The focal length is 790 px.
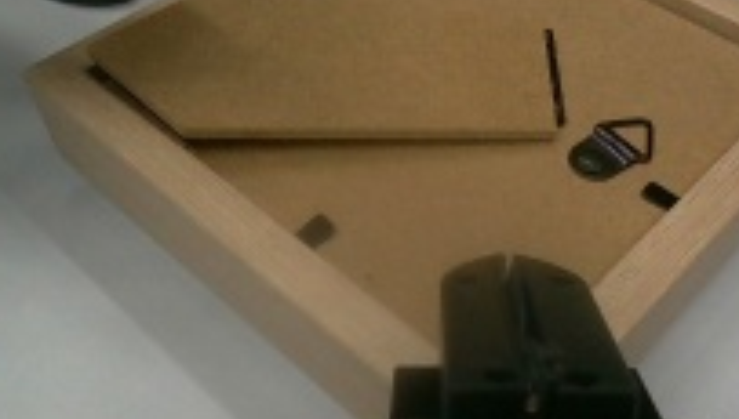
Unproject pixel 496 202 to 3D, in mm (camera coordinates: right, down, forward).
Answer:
(23, -1, 139)

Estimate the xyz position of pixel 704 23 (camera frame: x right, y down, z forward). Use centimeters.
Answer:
(7.2, -4.0, 16.8)

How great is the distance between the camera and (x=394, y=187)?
142 mm

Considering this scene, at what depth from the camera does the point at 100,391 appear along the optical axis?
0.15 m

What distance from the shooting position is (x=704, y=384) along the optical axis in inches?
5.57

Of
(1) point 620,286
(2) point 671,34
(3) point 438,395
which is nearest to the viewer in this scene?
(3) point 438,395

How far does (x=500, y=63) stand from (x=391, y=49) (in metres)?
0.02

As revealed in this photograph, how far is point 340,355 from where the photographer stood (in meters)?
0.12

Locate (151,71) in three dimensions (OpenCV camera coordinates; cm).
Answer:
(-4.1, -2.6, 15.6)

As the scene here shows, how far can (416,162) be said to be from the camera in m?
0.15

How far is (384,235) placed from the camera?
13.5 cm

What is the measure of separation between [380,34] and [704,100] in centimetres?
6.6

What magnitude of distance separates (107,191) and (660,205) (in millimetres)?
110

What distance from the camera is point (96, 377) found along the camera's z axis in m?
0.15

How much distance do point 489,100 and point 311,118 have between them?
3.4cm

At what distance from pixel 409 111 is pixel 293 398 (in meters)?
0.06

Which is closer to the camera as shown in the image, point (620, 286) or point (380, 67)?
point (620, 286)

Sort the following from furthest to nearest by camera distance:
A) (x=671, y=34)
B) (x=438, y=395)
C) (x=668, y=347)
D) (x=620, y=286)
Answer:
1. (x=671, y=34)
2. (x=668, y=347)
3. (x=620, y=286)
4. (x=438, y=395)

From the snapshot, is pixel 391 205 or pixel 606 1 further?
pixel 606 1

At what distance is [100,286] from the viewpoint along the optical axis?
0.16 meters

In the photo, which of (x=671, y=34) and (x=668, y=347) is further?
(x=671, y=34)

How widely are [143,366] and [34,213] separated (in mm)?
50

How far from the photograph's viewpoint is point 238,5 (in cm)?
17.0
